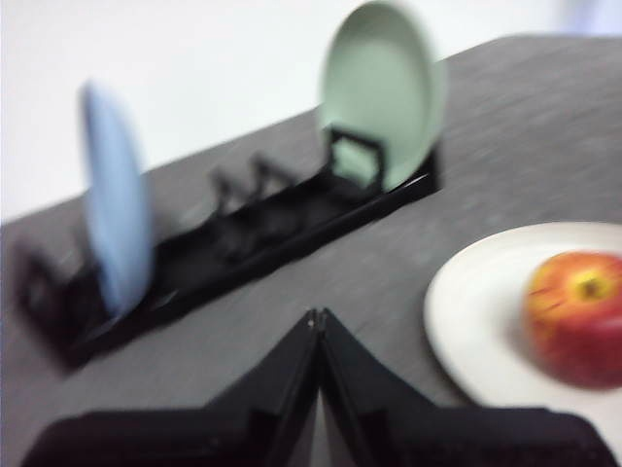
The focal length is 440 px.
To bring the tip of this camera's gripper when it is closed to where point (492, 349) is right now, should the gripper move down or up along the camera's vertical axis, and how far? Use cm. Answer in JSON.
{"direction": "down", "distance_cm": 4.4}

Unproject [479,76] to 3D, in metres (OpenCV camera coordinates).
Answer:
(0.291, -0.284, 0.799)

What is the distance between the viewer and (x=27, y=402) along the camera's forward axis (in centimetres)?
33.8

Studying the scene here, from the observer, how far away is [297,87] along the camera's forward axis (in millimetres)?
827

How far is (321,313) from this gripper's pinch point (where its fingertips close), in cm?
0.7

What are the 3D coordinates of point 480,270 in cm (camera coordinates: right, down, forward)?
(12.3, 2.8, 33.4)

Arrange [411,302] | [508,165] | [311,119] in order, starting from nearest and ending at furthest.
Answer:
[411,302] → [508,165] → [311,119]

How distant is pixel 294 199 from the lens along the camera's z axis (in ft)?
1.719

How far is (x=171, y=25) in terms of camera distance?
68.2cm

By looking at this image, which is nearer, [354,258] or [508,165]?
[354,258]

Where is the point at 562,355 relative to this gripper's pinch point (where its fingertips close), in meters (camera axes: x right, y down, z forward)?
(0.136, 0.039, 0.126)

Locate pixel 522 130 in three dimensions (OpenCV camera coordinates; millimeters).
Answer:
(261, -132, 567)

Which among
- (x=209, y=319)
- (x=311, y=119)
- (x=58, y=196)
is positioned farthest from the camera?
(x=311, y=119)

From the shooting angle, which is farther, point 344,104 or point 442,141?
point 442,141

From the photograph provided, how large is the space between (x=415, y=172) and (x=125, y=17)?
49.6 cm

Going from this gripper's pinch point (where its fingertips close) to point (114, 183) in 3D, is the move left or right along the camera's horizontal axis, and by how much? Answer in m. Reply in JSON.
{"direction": "left", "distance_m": 0.135}

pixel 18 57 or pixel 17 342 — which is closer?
pixel 17 342

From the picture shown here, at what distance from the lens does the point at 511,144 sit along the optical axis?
540mm

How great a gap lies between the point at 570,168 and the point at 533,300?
0.268 m

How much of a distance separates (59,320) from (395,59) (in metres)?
0.393

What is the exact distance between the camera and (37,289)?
356mm

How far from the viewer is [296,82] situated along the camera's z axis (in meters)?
0.822

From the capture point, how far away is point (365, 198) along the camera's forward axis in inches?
17.88

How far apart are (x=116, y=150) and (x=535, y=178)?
39.9cm

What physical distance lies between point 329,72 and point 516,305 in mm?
357

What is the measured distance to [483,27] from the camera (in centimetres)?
104.3

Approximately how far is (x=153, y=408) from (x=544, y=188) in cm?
40.6
